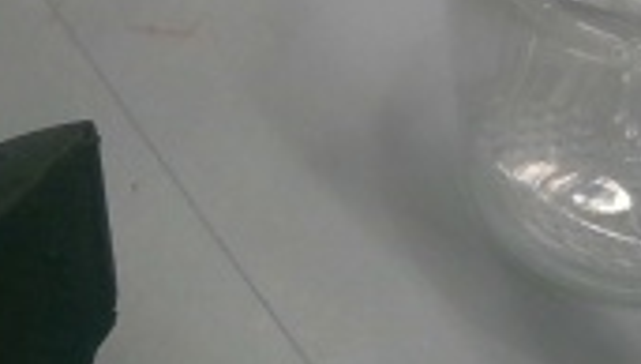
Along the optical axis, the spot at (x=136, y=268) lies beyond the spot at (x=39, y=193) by 4.2 in.
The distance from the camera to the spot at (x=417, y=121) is 7.3 in.
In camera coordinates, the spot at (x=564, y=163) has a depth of 6.7 in.
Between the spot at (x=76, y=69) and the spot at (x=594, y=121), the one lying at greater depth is the spot at (x=76, y=69).
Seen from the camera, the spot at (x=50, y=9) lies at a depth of 9.0 in.
